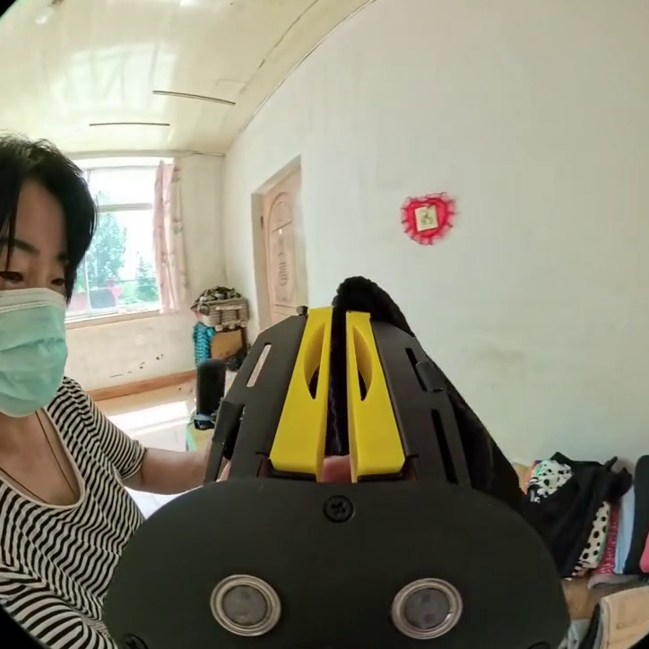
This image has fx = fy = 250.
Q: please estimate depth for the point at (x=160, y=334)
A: The point at (x=160, y=334) is at a depth of 9.9 ft.
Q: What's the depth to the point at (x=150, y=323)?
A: Seen from the camera, the point at (x=150, y=323) lies at a depth of 9.6 ft.
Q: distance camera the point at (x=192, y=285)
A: The depth of the point at (x=192, y=285) is 10.2 ft.
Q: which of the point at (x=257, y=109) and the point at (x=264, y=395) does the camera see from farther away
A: Of the point at (x=257, y=109) and the point at (x=264, y=395), the more distant from the viewpoint is the point at (x=257, y=109).
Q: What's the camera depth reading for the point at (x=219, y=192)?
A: The depth at the point at (x=219, y=192) is 10.0 ft.
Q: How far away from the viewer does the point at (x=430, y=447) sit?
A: The depth at the point at (x=430, y=447) is 0.2 ft.
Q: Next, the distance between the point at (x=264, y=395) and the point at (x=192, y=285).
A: The direct distance between the point at (x=264, y=395) and the point at (x=192, y=285) works out to 11.6 ft.
